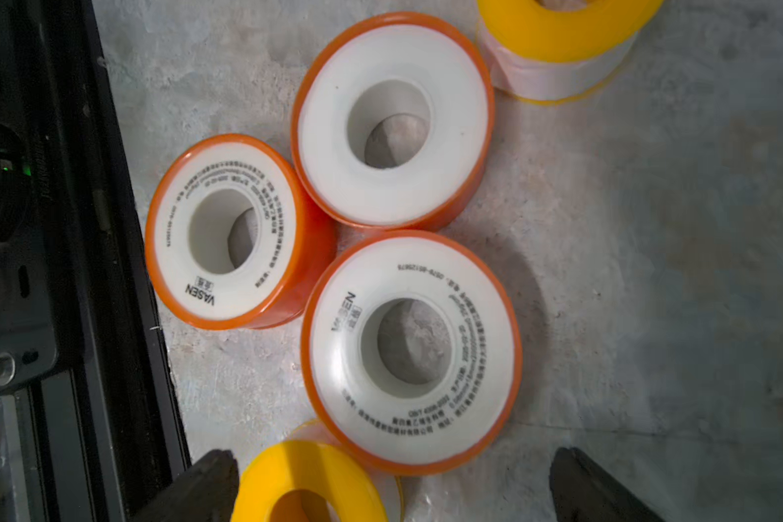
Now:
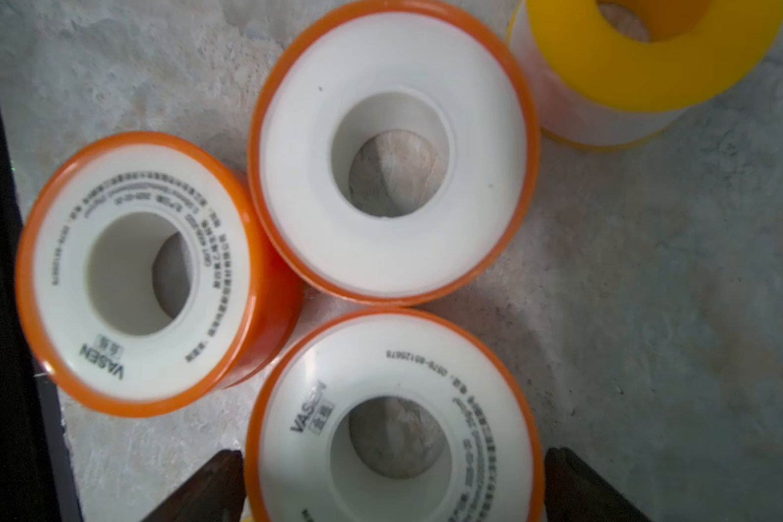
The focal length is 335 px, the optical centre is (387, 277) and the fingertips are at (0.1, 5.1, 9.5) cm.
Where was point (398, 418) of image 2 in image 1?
[415, 335]
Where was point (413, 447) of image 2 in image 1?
[429, 356]
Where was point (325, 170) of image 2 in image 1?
[343, 141]
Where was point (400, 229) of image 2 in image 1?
[399, 174]
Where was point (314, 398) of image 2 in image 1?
[346, 305]
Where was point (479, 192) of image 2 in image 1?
[454, 139]
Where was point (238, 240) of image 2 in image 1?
[287, 199]
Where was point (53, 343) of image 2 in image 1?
[168, 287]
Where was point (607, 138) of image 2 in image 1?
[560, 91]
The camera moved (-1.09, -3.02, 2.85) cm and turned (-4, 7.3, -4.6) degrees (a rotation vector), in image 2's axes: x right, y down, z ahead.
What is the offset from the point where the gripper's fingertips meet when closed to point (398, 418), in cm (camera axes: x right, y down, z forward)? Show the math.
Same point in image 1: (415, 335)
Lens distortion: small
With the camera's turn undone = (415, 335) rotated by (4, -7.3, 4.6) degrees = (368, 311)
Disparity in y = 311 - 418 = -107 px
Pixels from centre = 311 - 277 = 34 px
Depth = (focal length × move down - pixels from centre × move ahead) / disparity = (335 × (-3.02) - 34 × 2.85) / (-107) = (-1011.7 - 96.9) / (-107) = -1108.6 / (-107) = 10.4 cm
Right of the camera ≈ 0.3 cm
Down from the camera ≈ 4.1 cm
From the fingertips = (right, down, depth) - fingertips = (0.3, 4.1, 10.4) - (0.1, 5.1, 9.5) = (0.2, -1.0, 0.9) cm
Between the fingers? maybe
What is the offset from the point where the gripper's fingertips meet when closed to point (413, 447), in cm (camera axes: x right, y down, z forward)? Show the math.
Same point in image 1: (429, 356)
Lens distortion: small
With the camera's turn undone = (429, 356) rotated by (4, -7.3, 4.6) degrees = (380, 333)
Disparity in y = 333 - 447 = -114 px
Pixels from centre = 333 - 277 = 56 px
Depth = (focal length × move down - pixels from centre × move ahead) / disparity = (335 × (-3.02) - 56 × 2.85) / (-114) = (-1011.7 - 159.6) / (-114) = -1171.3 / (-114) = 10.3 cm
Right of the camera ≈ 0.8 cm
Down from the camera ≈ 4.9 cm
From the fingertips = (right, down, depth) - fingertips = (0.8, 4.9, 10.3) - (0.1, 5.1, 9.5) = (0.7, -0.2, 0.8) cm
Between the fingers? maybe
